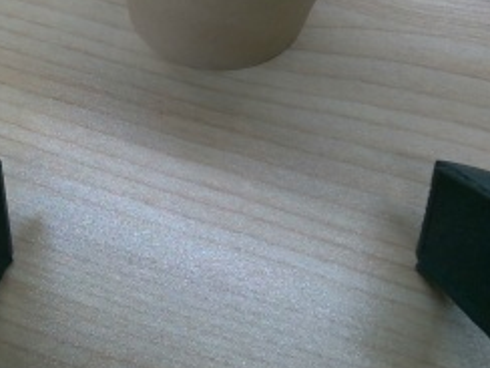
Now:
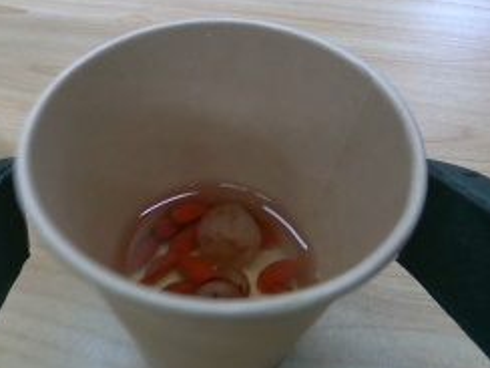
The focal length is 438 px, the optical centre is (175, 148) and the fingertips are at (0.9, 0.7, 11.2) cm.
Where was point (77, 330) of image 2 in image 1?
[71, 14]
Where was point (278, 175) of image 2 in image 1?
out of view
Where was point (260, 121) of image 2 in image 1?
out of view
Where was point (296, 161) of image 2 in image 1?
out of view
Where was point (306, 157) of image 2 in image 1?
out of view
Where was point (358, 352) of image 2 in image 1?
[366, 48]
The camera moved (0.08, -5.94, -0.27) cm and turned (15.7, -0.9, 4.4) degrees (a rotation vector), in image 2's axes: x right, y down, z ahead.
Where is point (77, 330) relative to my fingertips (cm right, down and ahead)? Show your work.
Same point in image 1: (71, 14)
Lens distortion: small
Without the rotation = (71, 14) rotated by (-15.7, 0.9, -4.4) degrees = (77, 146)
Shift in y = 146 − 330 = -184 px
Pixels from centre = 146 − 148 = -2 px
Depth = (focal length × move down − pixels from centre × move ahead) / shift = (438 × (-5.94) − (-2) × (-0.27)) / (-184) = (-2601.72 − 0.54) / (-184) = -2602.26 / (-184) = 14.1 cm
Right of the camera = (x − centre x) × depth / focal length = (77 − 175) × 14.1 / 438 = -3.2 cm
Down from the camera = (y − centre y) × depth / focal length = (330 − 148) × 14.1 / 438 = 5.9 cm
From the fingertips = (right, down, depth) − fingertips = (-3.2, 5.9, 14.1) − (0.9, 0.7, 11.2) = (-4.1, 5.2, 2.9) cm
Would closing now pinch that exact spot? no
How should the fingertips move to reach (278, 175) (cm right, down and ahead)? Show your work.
Same point in image 1: out of view, so can't triangulate
Depth ≈ 12.6 cm
Right of the camera = (x − centre x) × depth / focal length = (278 − 175) × 12.6 / 438 = 3.0 cm
Down from the camera = (y − centre y) × depth / focal length = (175 − 148) × 12.6 / 438 = 0.8 cm
From the fingertips = (right, down, depth) − fingertips = (3.0, 0.8, 12.6) − (0.9, 0.7, 11.2) = (2.1, 0.1, 1.4) cm
Would closing now pinch that exact spot? maybe
